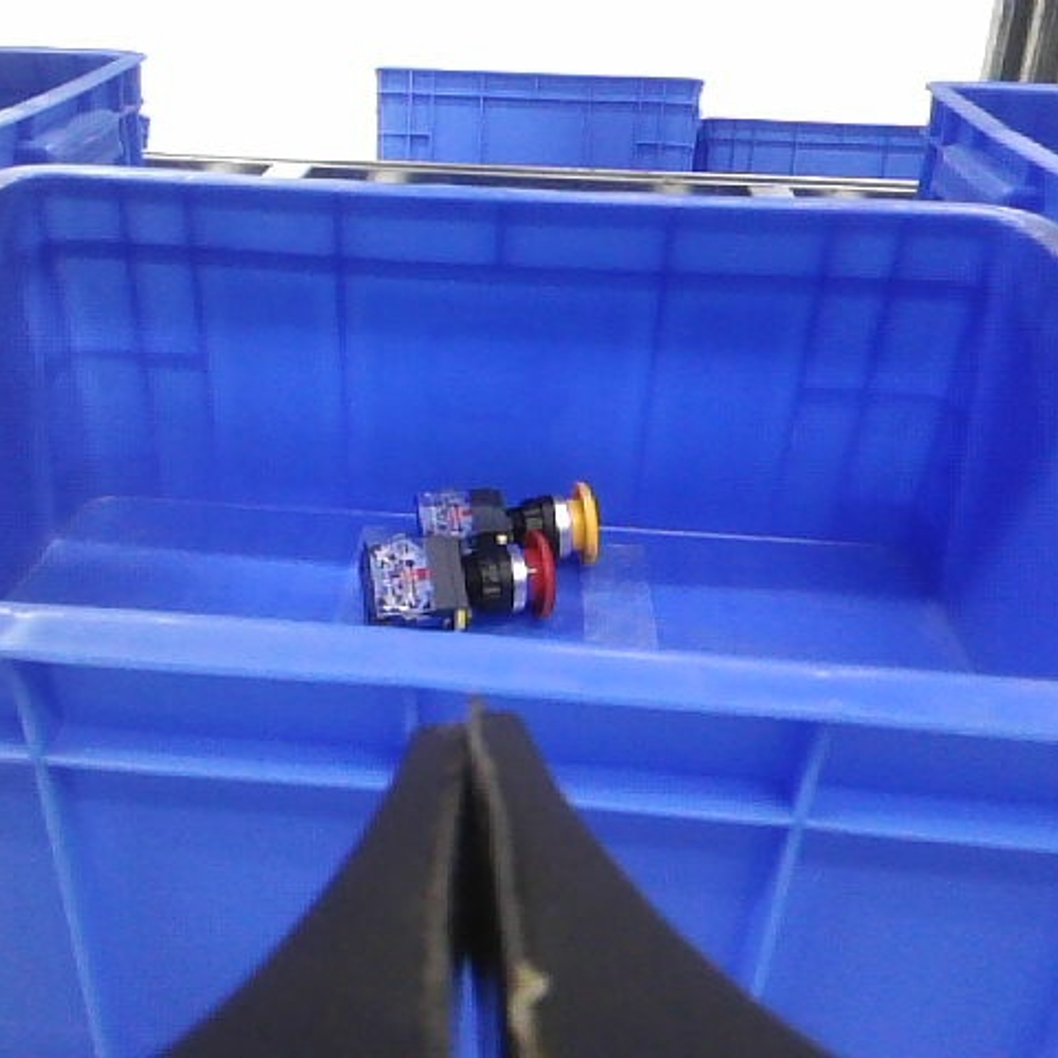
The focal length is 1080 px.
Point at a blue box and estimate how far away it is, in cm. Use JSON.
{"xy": [441, 115], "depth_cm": 142.5}
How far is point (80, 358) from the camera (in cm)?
49.9
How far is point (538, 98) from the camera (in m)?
1.41
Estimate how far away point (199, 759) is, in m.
0.20
